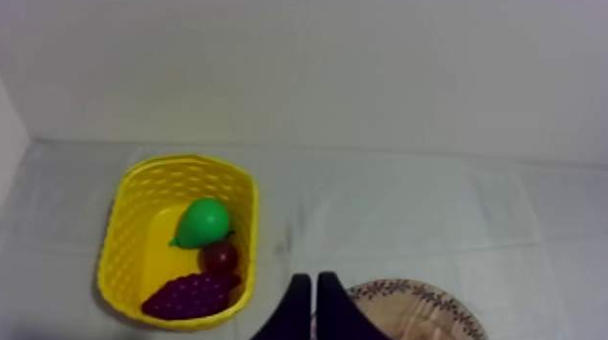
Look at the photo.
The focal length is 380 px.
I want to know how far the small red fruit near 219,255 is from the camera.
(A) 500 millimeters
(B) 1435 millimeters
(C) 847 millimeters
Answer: A
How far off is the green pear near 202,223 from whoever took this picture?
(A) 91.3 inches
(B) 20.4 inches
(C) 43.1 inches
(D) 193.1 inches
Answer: B
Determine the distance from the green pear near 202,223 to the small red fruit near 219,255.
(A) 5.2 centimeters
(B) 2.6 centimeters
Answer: A
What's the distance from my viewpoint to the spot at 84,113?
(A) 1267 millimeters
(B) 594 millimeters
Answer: B
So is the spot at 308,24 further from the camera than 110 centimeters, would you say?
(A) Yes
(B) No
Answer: B
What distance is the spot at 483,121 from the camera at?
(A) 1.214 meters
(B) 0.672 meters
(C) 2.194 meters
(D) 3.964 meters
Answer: B
